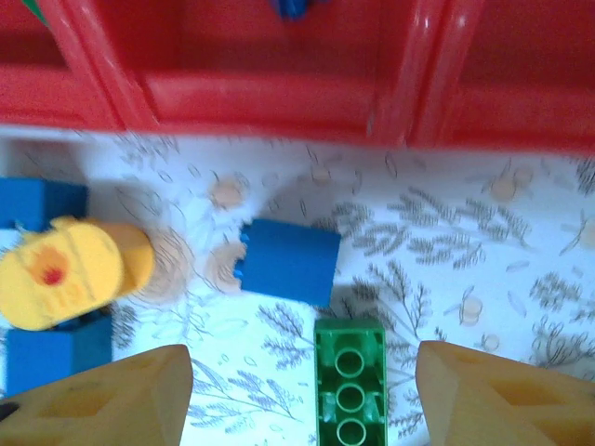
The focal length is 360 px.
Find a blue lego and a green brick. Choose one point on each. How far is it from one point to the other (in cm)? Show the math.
Blue lego: pixel (290, 262), depth: about 15.5 cm
Green brick: pixel (350, 360), depth: about 16.5 cm
Difference across the image: about 5.3 cm
Depth difference = 16.5 - 15.5 = 1.0 cm
Total distance = sqrt(difference across the image^2 + depth difference^2) = sqrt(5.3^2 + 1.0^2) = 5.4 cm
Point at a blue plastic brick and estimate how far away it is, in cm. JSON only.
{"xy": [42, 358], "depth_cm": 16.1}
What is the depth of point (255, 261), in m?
0.15
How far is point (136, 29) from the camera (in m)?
0.14
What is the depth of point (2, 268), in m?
0.16
